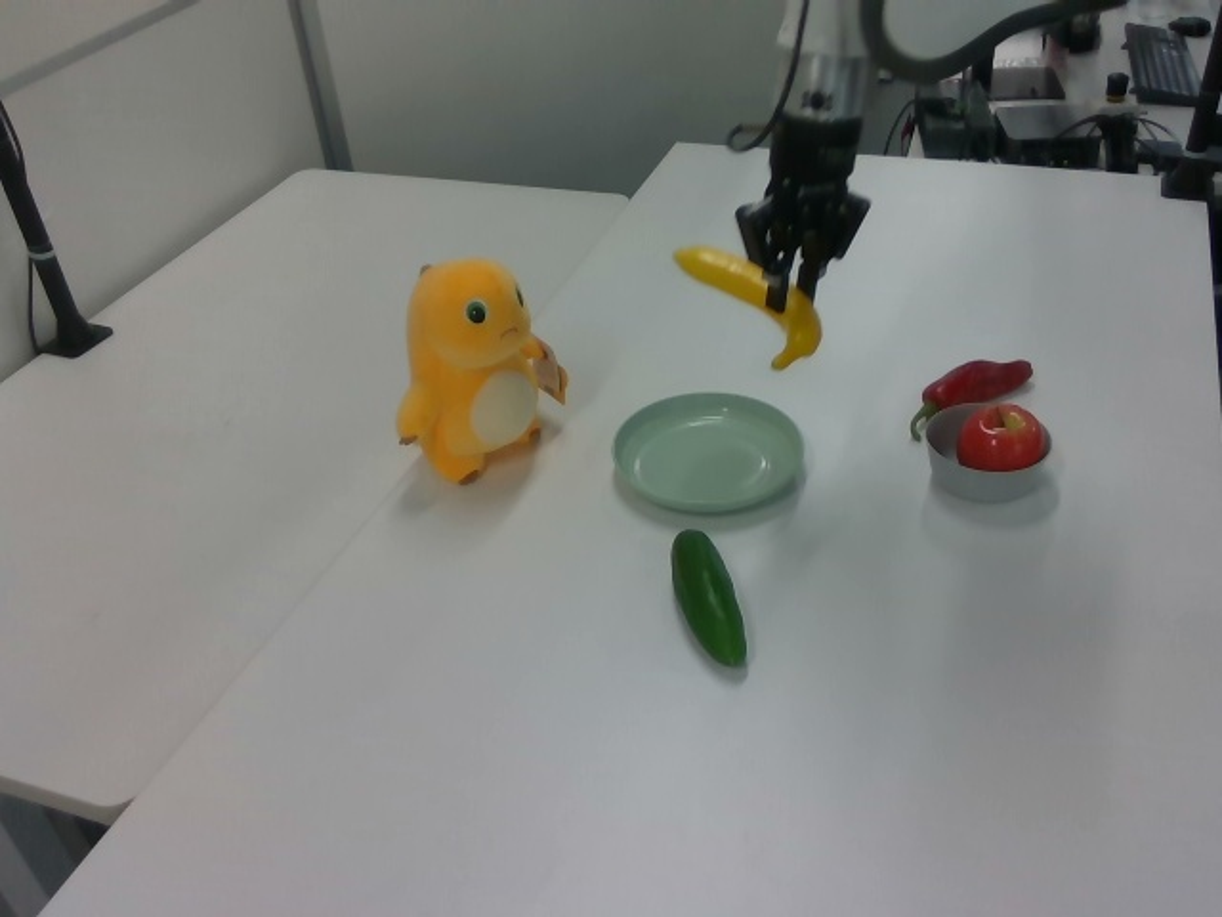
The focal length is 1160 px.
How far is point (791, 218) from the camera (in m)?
1.027
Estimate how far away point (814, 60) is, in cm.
94.0
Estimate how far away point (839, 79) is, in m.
0.945
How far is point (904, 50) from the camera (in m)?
0.835
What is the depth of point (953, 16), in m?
0.813
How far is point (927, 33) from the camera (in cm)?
82.2
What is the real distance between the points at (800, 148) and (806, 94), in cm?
4.6
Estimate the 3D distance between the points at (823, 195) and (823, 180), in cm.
4.1
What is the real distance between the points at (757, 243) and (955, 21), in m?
0.262
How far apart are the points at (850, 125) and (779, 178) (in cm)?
7.5
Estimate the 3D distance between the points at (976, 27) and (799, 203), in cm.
23.7
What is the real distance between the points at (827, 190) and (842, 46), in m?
0.136
